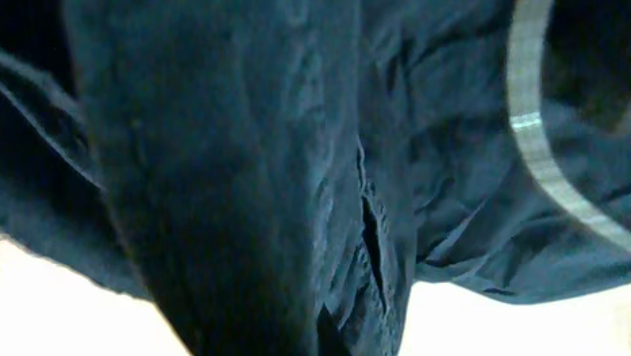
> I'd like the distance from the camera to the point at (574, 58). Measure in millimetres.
134 millimetres
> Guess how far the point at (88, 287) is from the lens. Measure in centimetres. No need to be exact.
28 centimetres
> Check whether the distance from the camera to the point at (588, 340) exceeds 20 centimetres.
yes
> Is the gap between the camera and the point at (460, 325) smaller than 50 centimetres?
yes
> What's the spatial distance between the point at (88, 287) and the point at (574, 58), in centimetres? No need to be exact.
29 centimetres
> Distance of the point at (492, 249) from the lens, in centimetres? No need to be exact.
30 centimetres
